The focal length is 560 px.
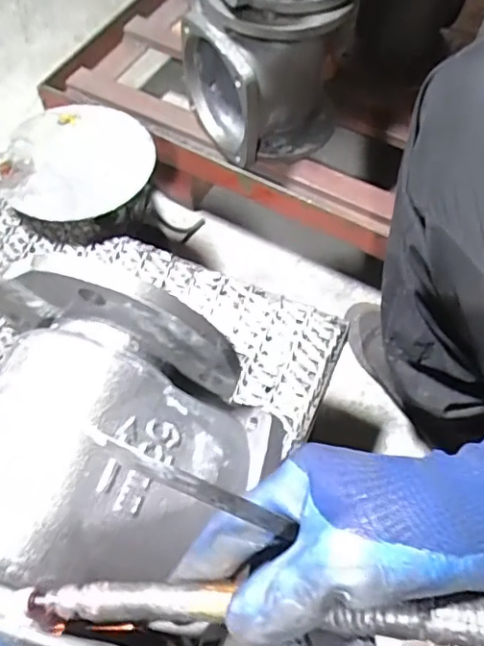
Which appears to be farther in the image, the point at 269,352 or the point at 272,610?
the point at 269,352

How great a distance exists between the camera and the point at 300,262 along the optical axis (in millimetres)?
832

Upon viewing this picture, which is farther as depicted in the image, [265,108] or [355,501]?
[265,108]

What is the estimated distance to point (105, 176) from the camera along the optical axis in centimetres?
58.7

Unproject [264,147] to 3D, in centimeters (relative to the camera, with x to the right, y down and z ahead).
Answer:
(3.1, -24.1, 76.5)

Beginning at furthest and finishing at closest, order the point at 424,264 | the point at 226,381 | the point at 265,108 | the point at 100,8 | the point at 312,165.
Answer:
1. the point at 100,8
2. the point at 312,165
3. the point at 265,108
4. the point at 424,264
5. the point at 226,381

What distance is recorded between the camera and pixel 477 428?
644mm

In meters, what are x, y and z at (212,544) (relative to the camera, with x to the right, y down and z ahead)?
(-0.013, 0.101, 0.259)

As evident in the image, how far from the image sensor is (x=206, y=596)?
255 mm

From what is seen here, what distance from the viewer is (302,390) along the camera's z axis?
51.0cm

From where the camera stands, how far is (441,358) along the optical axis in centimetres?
53.6

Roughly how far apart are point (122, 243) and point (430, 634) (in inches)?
18.31

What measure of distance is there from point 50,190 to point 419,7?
562mm

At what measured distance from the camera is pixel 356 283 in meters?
0.810

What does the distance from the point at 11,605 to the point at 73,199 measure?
15.46 inches

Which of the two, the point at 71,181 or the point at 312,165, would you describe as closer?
the point at 71,181

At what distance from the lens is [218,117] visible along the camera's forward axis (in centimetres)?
75.6

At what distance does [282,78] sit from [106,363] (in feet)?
1.640

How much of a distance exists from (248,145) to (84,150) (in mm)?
204

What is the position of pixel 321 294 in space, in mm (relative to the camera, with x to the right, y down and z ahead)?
(116, -42, 820)

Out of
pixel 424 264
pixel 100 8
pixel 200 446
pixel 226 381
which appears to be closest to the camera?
pixel 200 446

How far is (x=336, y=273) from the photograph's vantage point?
81.8cm

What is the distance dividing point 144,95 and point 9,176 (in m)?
0.318
